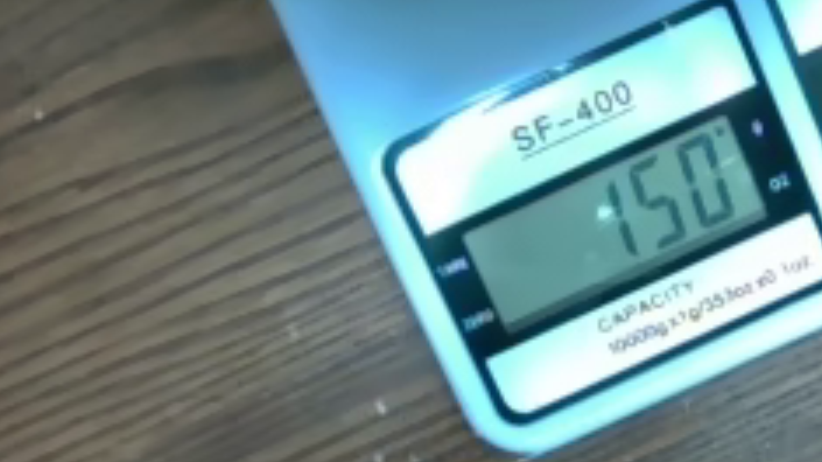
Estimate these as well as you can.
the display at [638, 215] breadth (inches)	0.8
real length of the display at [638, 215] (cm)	5.2
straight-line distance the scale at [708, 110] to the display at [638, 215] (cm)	2.2
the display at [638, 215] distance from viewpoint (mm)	205
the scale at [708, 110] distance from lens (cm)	20.3
